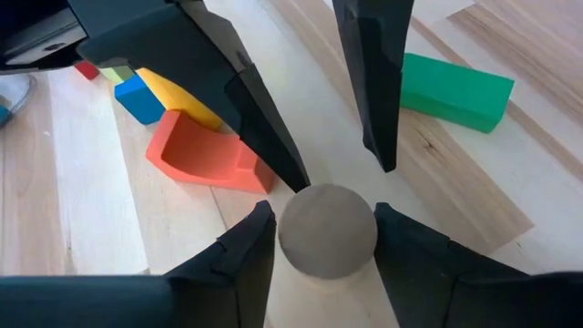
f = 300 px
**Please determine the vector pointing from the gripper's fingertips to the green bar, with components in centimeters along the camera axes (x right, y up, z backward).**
7.6, 6.0, -4.9

